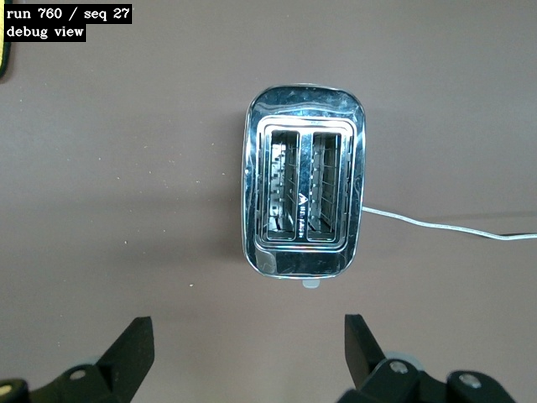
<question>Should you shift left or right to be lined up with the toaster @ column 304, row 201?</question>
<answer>right</answer>
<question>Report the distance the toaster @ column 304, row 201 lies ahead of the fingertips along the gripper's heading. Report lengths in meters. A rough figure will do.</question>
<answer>0.26</answer>
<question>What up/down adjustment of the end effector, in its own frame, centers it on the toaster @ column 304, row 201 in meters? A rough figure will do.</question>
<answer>0.03 up</answer>
